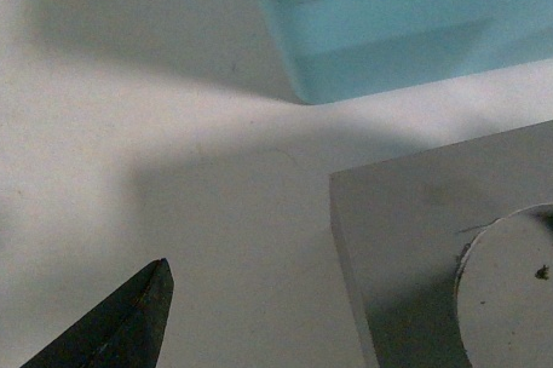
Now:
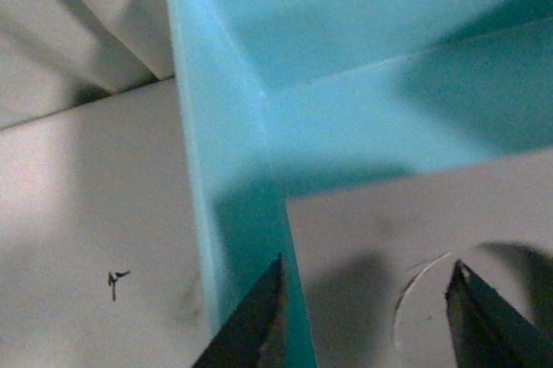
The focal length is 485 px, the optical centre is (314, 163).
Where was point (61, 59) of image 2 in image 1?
out of view
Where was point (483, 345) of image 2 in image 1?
on the gripper
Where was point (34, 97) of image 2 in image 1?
out of view
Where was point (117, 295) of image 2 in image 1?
out of view
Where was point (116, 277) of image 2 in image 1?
out of view
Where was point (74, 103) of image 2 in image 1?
out of view
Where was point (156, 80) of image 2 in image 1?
out of view
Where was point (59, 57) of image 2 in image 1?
out of view
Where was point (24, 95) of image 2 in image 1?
out of view
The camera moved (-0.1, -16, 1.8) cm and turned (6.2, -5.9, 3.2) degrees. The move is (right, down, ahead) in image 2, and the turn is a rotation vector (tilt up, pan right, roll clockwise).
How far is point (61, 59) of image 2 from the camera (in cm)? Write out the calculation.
Same point in image 1: out of view, so can't triangulate
Estimated depth ≈ 24.9 cm
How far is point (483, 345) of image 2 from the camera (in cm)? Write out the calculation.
Same point in image 1: it moves with the camera, so can't triangulate
Estimated depth ≈ 8.3 cm
